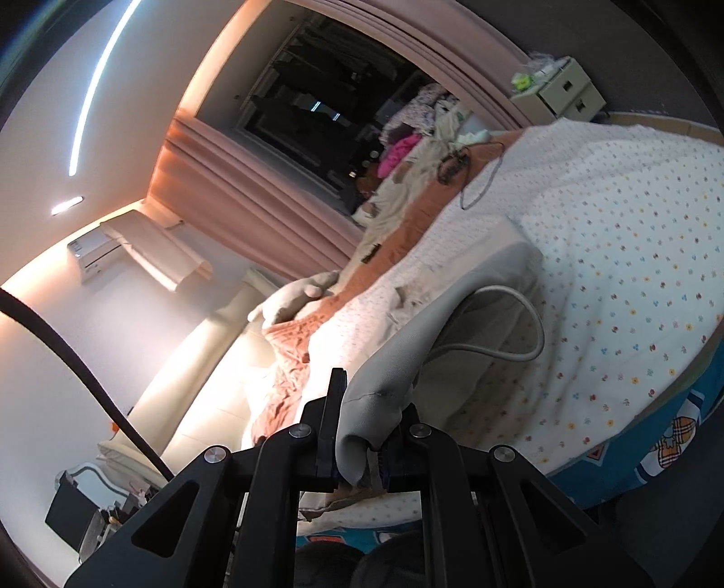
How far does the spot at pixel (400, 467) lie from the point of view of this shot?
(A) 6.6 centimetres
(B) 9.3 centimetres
A
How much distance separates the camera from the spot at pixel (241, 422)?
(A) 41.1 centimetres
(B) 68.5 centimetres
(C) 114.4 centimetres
C
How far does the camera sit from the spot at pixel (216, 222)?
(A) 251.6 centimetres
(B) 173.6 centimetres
B
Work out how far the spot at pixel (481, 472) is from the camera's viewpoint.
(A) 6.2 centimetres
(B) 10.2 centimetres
A
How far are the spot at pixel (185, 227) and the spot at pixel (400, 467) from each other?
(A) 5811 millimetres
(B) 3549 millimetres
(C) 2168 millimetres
C
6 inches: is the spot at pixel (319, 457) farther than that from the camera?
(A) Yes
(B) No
B
